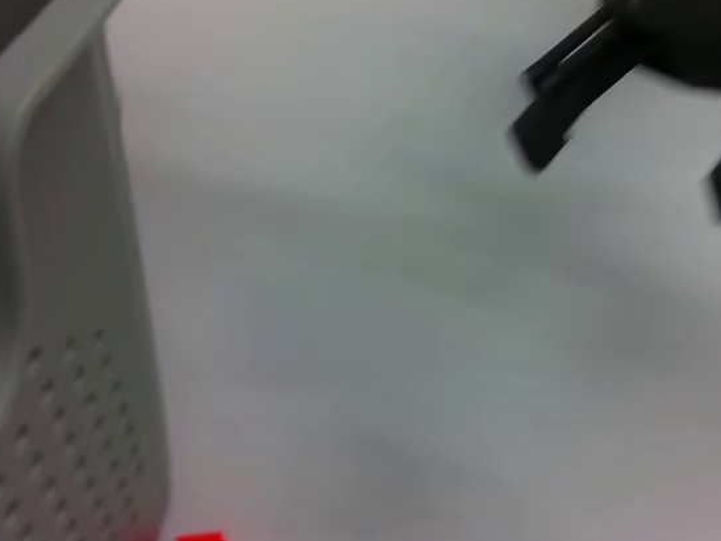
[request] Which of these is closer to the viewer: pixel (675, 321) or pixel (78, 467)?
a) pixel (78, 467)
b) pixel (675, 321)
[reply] a) pixel (78, 467)
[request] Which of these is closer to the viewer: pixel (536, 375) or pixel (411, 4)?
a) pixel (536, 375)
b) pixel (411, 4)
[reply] a) pixel (536, 375)
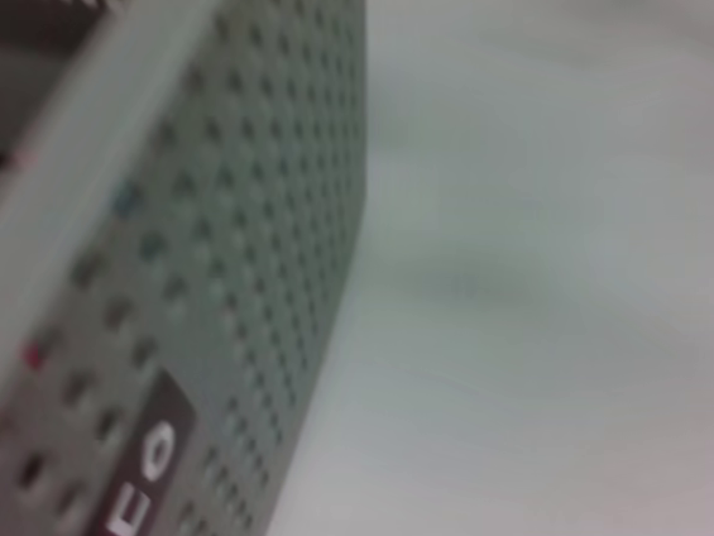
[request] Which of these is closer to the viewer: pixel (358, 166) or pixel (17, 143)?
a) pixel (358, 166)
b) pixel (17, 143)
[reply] a) pixel (358, 166)
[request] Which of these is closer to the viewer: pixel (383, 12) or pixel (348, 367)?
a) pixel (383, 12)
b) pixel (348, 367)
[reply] b) pixel (348, 367)
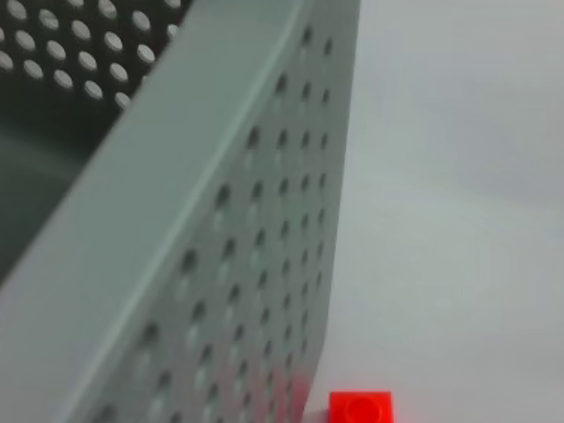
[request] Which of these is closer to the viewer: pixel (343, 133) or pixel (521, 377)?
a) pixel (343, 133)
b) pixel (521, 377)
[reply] a) pixel (343, 133)
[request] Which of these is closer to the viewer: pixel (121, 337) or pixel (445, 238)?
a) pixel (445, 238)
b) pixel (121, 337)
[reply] b) pixel (121, 337)
